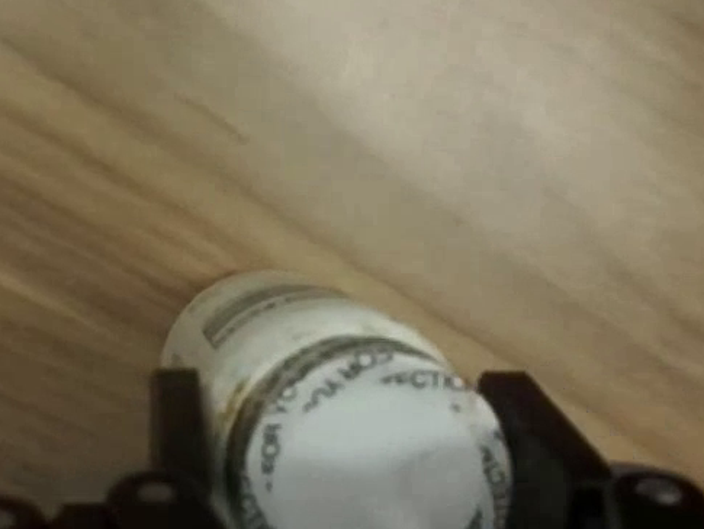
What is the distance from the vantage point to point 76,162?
0.22 m

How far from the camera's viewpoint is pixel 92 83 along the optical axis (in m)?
0.22

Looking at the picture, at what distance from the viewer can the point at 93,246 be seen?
0.22m

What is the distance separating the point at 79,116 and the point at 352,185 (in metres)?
0.06

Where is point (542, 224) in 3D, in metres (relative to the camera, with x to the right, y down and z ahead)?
(0.040, -0.009, 0.244)

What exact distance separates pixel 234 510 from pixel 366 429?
0.071 feet

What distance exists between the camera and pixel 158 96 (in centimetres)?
21.9

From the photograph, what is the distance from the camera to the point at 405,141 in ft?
0.77

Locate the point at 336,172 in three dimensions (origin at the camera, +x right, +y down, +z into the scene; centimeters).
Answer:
(-0.4, -2.0, 23.1)

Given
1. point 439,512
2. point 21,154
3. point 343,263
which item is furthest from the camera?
point 343,263

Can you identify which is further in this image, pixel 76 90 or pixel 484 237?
pixel 484 237

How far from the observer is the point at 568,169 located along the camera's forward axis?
24.4cm

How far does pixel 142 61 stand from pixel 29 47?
2.3cm

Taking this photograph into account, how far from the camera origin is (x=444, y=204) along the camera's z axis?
0.24 m

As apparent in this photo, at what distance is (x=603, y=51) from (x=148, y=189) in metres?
0.10

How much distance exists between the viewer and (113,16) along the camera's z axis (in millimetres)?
215

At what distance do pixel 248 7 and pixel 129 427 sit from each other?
92 mm

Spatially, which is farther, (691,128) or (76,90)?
(691,128)

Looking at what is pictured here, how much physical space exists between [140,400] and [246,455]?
0.281 ft

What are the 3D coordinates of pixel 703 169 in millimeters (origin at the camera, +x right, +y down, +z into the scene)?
(75, -21, 252)

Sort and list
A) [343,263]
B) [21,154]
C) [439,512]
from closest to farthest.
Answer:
[439,512] < [21,154] < [343,263]

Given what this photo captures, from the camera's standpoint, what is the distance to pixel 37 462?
0.22 metres

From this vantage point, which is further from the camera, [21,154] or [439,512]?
[21,154]
